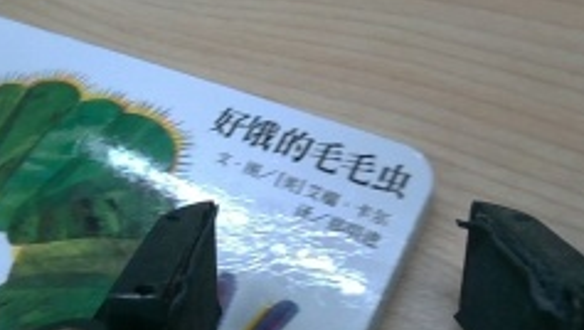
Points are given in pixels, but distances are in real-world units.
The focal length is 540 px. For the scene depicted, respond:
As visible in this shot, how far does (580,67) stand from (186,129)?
0.335ft

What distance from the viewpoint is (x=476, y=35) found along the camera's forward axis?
148 mm

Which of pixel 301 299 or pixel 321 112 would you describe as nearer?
pixel 301 299

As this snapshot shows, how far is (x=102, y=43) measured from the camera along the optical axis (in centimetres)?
18.2

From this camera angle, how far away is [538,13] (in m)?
0.147

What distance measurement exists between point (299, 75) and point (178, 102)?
35 mm

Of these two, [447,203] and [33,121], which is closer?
[447,203]

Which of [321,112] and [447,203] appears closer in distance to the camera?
[447,203]

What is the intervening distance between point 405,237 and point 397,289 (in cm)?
1.2

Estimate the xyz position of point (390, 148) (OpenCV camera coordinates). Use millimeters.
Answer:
(24, -4, 129)

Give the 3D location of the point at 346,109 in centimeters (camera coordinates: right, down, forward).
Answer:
(1.4, -1.5, 14.5)

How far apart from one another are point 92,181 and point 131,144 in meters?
0.014

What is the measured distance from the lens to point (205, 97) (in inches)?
5.89

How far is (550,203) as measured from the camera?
0.119 meters

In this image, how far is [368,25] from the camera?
159 mm

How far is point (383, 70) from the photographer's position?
149mm

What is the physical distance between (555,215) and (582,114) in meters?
0.028

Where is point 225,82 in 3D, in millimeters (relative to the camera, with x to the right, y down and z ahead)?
(-20, -24, 160)

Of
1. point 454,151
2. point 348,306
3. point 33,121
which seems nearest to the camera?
point 348,306

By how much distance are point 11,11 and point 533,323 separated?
8.13 inches

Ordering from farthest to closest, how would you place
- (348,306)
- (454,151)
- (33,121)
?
(33,121), (454,151), (348,306)

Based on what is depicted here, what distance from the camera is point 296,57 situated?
0.159 m

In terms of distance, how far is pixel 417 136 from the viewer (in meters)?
0.136
